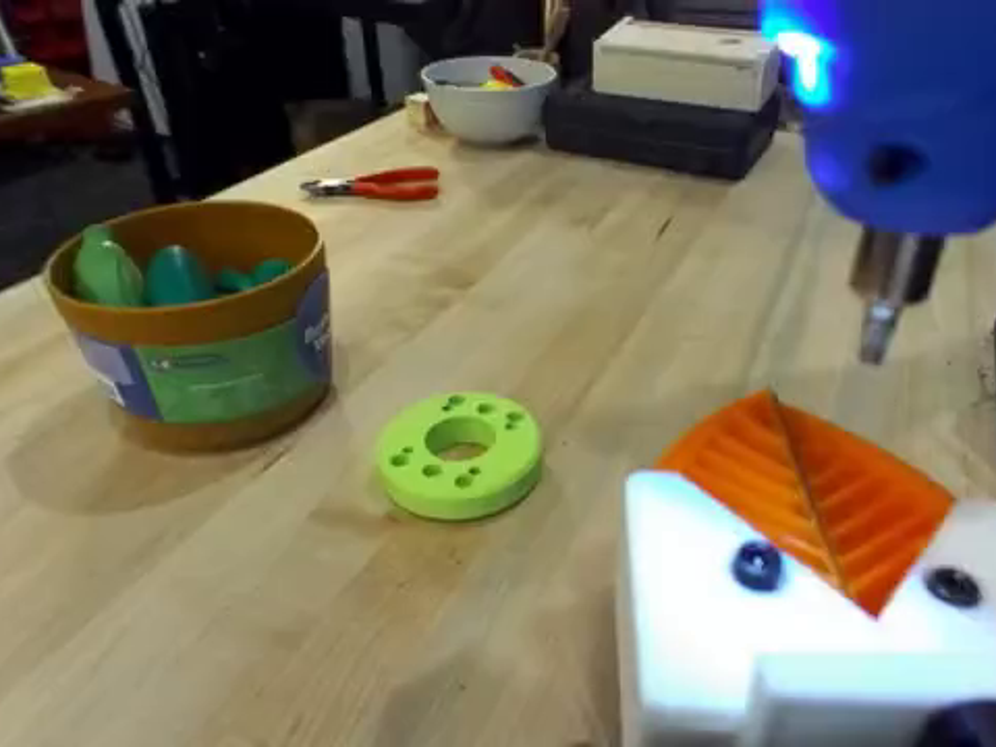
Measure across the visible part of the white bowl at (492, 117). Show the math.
Physical size: about 12.2 cm
Edge pixels: (430, 100), (542, 100)
Size in pixels = 542 - 430 = 112 px
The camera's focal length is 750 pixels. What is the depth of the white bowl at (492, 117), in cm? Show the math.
Distance = focal length * physical size / size in pixels = 750 * 12.2 / 112 = 81.7 cm
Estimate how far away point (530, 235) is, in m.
0.67
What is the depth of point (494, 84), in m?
0.88
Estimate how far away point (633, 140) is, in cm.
81.1
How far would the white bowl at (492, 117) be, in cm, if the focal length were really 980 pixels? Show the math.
Distance = focal length * physical size / size in pixels = 980 * 12.2 / 112 = 106.8 cm
